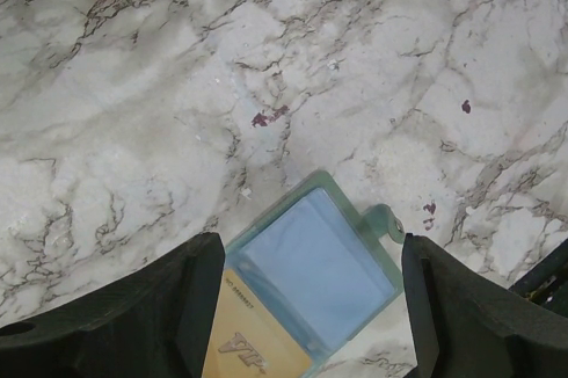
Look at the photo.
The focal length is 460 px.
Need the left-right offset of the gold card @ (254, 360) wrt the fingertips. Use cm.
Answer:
4.1 centimetres to the left
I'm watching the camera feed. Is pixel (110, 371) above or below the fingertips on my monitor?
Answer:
below
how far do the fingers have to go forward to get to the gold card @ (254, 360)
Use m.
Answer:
0.018 metres
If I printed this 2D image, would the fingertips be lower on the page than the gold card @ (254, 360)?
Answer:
no
